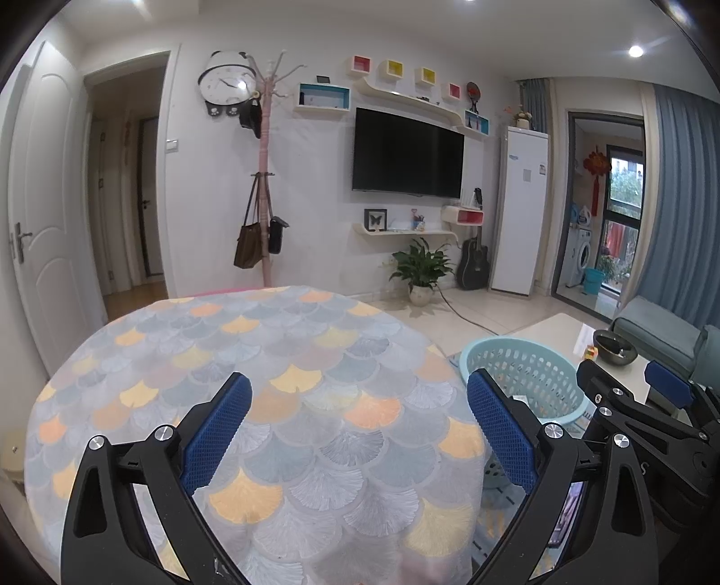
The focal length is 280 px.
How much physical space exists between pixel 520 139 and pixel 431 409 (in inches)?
106.99

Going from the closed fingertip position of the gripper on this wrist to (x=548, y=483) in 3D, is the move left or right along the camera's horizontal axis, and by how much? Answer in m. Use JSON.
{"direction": "right", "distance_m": 0.046}

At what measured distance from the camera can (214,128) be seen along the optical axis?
4.272 feet

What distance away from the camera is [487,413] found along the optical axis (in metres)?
0.089

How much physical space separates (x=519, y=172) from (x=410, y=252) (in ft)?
4.423

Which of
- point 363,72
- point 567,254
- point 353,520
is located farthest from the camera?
point 567,254

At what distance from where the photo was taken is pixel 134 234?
2334 mm

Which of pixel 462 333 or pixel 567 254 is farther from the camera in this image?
pixel 567 254

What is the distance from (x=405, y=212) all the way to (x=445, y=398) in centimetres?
204.2

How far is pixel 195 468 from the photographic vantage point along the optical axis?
5.8cm

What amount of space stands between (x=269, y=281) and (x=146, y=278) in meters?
2.247

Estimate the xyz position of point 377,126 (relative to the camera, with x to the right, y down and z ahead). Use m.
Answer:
(0.124, -1.215, 1.693)

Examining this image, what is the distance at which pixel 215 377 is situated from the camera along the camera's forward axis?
0.270 m

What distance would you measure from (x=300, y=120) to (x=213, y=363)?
176.6 cm

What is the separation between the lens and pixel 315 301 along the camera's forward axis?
0.452 m

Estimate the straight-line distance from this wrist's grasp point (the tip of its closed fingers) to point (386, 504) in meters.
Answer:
0.114

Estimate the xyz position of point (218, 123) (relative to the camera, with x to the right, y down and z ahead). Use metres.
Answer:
(-0.883, -1.080, 1.300)

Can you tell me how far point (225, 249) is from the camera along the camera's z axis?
5.355 feet

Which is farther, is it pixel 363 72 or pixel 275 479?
pixel 363 72

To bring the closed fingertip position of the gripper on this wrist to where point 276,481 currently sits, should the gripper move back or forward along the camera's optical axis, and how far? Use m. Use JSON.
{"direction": "forward", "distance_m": 0.036}

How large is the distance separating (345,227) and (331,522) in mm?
1925

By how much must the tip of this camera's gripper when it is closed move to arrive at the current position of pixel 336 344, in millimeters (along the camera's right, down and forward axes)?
(-29, 23, 212)

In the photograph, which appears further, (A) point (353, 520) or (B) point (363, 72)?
(B) point (363, 72)

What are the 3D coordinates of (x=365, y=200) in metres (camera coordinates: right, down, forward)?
(0.036, -0.715, 1.935)

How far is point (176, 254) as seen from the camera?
1.496 meters

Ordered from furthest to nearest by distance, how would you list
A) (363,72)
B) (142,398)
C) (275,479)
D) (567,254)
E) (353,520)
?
1. (567,254)
2. (363,72)
3. (142,398)
4. (275,479)
5. (353,520)

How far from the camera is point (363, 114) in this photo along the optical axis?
1.614 m
